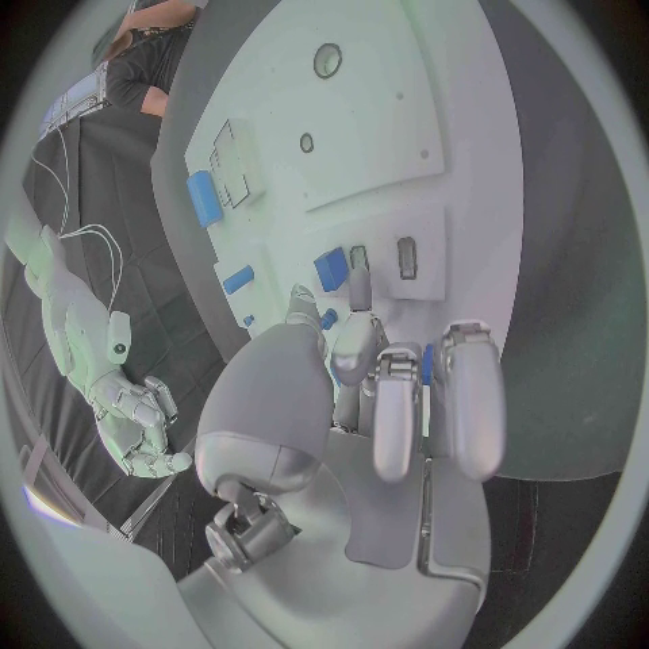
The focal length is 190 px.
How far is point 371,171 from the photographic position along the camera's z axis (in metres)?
0.099

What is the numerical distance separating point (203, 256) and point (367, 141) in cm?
38.2

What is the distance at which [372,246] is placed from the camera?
4.92 inches

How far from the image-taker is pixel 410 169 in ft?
0.281

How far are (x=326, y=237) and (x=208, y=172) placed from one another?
19.8cm

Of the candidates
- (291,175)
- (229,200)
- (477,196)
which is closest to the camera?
(477,196)

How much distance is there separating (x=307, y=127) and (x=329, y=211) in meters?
0.056

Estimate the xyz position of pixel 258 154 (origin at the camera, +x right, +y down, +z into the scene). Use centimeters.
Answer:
(-6.5, -13.3, 13.9)

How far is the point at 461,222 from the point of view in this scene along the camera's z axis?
8.7 centimetres

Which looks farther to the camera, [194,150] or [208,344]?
[208,344]

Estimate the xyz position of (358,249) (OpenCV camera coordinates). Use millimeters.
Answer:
(24, -47, 130)

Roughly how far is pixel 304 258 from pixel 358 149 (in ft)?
0.310

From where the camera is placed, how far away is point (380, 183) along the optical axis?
0.099m

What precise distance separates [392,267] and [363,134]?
0.075m

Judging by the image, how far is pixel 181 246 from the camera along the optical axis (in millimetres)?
389

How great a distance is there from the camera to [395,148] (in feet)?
0.275

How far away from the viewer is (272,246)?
0.619 feet

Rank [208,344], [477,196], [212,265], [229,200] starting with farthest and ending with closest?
1. [208,344]
2. [212,265]
3. [229,200]
4. [477,196]

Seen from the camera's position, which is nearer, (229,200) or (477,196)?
(477,196)

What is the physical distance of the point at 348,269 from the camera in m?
0.143

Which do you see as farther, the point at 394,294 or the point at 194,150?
the point at 194,150

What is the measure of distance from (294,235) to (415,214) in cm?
11.0

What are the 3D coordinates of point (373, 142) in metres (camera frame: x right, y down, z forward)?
(0.029, -0.091, 0.089)
